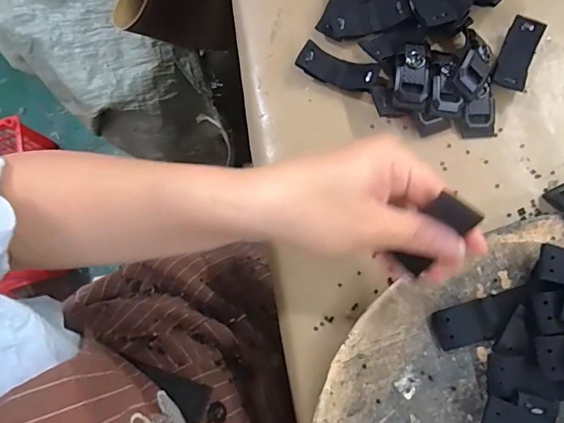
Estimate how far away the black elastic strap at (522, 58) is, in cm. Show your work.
Edges: (529, 18), (504, 89)
Actual size ≈ 6.0 cm
Apparent size = √((529 - 504)² + (89 - 18)²) = 75 px
Focal length ≈ 440 px
Depth = focal length · actual size / apparent size = 440 · 6.0 / 75 = 35.2 cm
